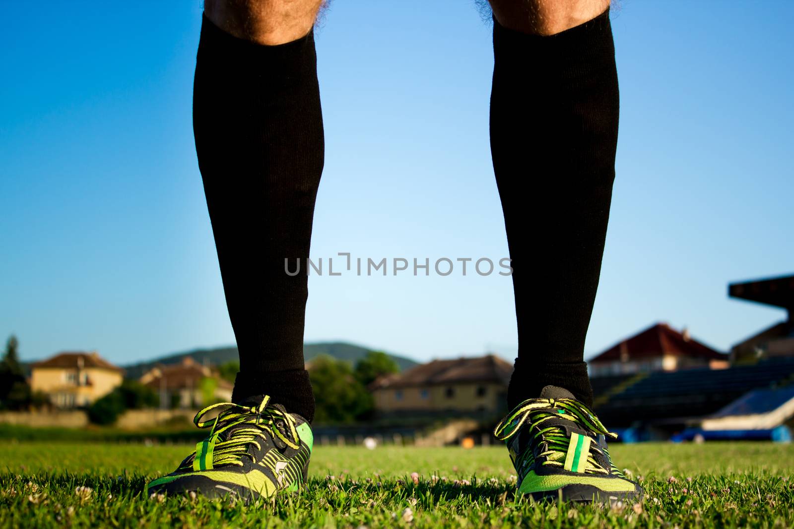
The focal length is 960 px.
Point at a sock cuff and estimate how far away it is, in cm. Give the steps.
Pixel: (557, 46)
Endpoints: (495, 51), (614, 43)
Size in pixels = sqrt((614 - 495)^2 + (51 - 43)^2) = 119 px
True size: about 11.8 cm
Depth = focal length * true size / size in pixels = 960 * 11.8 / 119 = 95.2 cm
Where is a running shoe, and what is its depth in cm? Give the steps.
Pixel: (244, 453)
Endpoints: (147, 485), (310, 432)
Size in pixels = sqrt((310 - 147)^2 + (485 - 432)^2) = 171 px
True size: about 16.0 cm
Depth = focal length * true size / size in pixels = 960 * 16.0 / 171 = 89.8 cm
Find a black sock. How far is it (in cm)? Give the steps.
Pixel: (260, 198)
Endpoints: (250, 43), (276, 401)
Size in pixels = sqrt((276 - 250)^2 + (401 - 43)^2) = 359 px
True size: about 35.4 cm
Depth = focal length * true size / size in pixels = 960 * 35.4 / 359 = 94.7 cm
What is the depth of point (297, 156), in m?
0.95
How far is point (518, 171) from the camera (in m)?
0.96
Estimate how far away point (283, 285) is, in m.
0.95
